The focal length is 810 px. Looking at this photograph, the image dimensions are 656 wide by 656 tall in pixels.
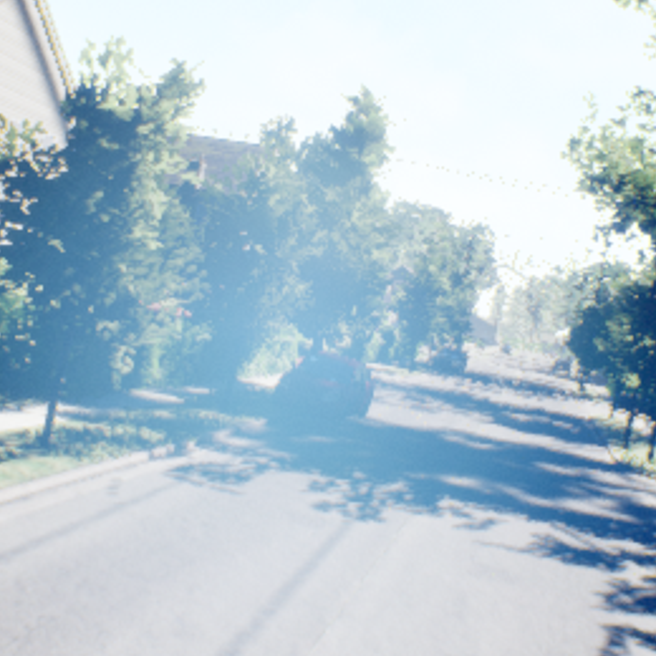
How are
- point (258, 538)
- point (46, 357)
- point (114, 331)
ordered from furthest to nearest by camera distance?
point (46, 357), point (114, 331), point (258, 538)

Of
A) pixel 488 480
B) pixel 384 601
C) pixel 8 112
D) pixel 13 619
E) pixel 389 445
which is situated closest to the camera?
pixel 13 619

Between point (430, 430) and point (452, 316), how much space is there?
26.1 m

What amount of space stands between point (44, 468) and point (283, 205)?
9227mm

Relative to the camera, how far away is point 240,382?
25.9 meters

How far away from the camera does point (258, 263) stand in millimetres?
19000

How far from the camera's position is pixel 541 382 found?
66.8m

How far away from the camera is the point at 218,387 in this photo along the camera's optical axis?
23671 millimetres

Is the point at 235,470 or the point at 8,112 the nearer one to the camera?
the point at 235,470

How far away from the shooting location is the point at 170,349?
837 inches

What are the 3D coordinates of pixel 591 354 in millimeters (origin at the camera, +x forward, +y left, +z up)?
(57665, -18578, -1604)

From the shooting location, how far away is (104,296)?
492 inches

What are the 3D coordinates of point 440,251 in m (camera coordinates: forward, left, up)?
(73.87, -10.27, 7.35)

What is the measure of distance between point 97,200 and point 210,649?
6462 mm

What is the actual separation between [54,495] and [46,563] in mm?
2428

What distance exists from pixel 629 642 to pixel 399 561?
9.58 ft

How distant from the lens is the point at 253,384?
81.8 feet

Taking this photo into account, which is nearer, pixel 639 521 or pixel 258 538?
pixel 258 538

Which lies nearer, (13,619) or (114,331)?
(13,619)

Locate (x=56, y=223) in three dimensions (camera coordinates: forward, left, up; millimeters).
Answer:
(11264, 3835, 1518)

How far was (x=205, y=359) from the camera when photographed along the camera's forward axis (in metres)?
23.2

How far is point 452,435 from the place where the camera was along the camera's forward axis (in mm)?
24488

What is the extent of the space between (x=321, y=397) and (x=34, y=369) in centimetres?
730
